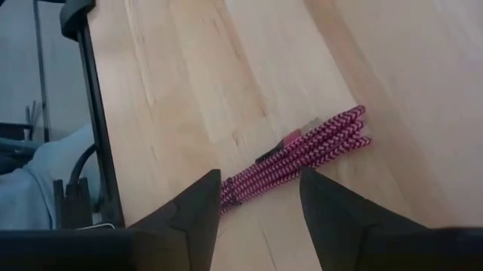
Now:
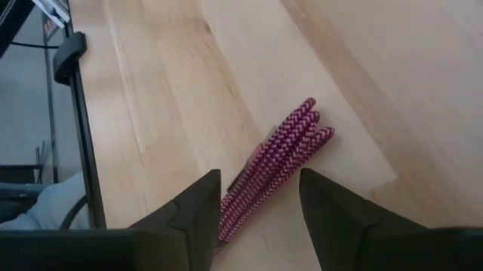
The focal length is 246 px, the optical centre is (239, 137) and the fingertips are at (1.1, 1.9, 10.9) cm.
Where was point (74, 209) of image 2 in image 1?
[83, 156]
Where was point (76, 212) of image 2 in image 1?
[88, 157]
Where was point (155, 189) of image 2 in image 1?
[163, 140]
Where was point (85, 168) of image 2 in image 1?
[95, 118]
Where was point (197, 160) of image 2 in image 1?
[203, 115]
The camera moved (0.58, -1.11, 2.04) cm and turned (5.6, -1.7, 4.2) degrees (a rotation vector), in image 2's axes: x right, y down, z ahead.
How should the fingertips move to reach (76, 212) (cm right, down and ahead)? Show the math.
Same point in image 1: (88, 157)
Lens distortion: small
Without the rotation = (88, 157) rotated by (-5.6, 1.7, -4.2) degrees = (98, 192)
Shift in x = 98 − 76 = 22 px
Pixels from centre = 98 − 239 = -141 px
Depth = (focal length × move right − pixels from centre × move ahead) ÷ shift = (246 × 0.58 − (-141) × 2.04) ÷ 22 = (142.68 − (-287.64)) ÷ 22 = 430.32 ÷ 22 = 19.6 cm
Right of the camera ≈ -13.1 cm
Down from the camera ≈ 6.1 cm
Offset = (right, down, depth) − fingertips = (-13.1, 6.1, 19.6) − (1.1, 1.9, 10.9) = (-14.2, 4.2, 8.7) cm
Would the fingertips close on that exact spot? no
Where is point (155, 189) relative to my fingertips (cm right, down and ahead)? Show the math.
Same point in image 1: (163, 140)
Lens distortion: small
Without the rotation = (163, 140) rotated by (-5.6, 1.7, -4.2) degrees = (172, 169)
Shift in y = 169 − 189 = -20 px
Pixels from centre = 169 − 137 = 32 px
Depth = (focal length × move down − pixels from centre × move ahead) ÷ shift = (246 × (-1.11) − 32 × 2.04) ÷ (-20) = (-273.06 − 65.28) ÷ (-20) = -338.34 ÷ (-20) = 16.9 cm
Right of the camera = (x − centre x) × depth ÷ focal length = (155 − 239) × 16.9 ÷ 246 = -5.8 cm
Down from the camera = (y − centre y) × depth ÷ focal length = (189 − 137) × 16.9 ÷ 246 = 3.6 cm
Offset = (right, down, depth) − fingertips = (-5.8, 3.6, 16.9) − (1.1, 1.9, 10.9) = (-6.9, 1.7, 6.0) cm
Would the fingertips close on that exact spot? no
